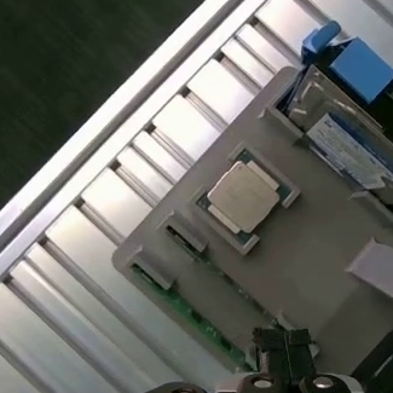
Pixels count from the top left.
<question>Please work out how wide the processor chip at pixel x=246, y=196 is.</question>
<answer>~4.3 centimeters</answer>
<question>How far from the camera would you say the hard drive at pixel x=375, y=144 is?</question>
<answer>~24.6 centimeters</answer>
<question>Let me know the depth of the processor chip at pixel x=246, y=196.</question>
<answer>~35.4 centimeters</answer>
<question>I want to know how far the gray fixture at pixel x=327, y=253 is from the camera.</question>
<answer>~36.6 centimeters</answer>
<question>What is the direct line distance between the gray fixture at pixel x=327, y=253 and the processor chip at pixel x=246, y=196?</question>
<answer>~7.7 centimeters</answer>
